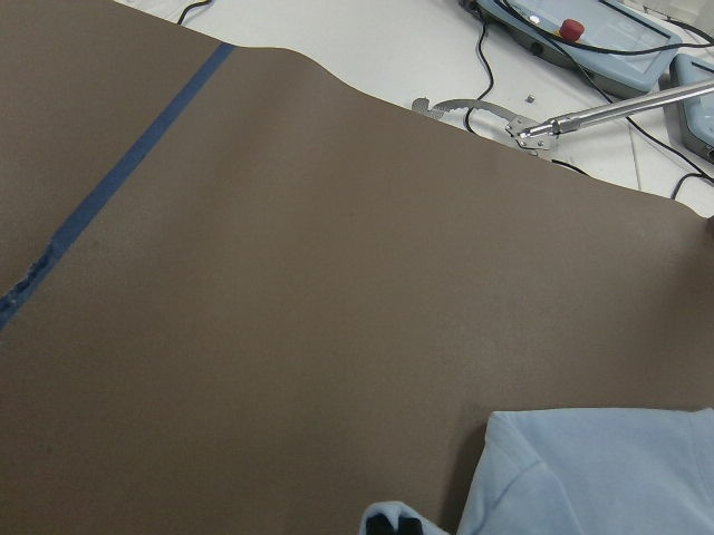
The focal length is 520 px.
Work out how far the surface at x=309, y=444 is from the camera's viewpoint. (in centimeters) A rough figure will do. 21
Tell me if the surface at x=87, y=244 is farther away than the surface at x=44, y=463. yes
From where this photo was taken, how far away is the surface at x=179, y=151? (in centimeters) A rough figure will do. 29
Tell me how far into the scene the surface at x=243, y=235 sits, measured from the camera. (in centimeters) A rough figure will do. 27
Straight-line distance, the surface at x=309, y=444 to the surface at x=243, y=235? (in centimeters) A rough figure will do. 11
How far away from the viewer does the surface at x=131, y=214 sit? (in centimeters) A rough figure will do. 26
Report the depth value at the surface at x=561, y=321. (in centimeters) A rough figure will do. 28
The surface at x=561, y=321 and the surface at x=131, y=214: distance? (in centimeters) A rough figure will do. 23
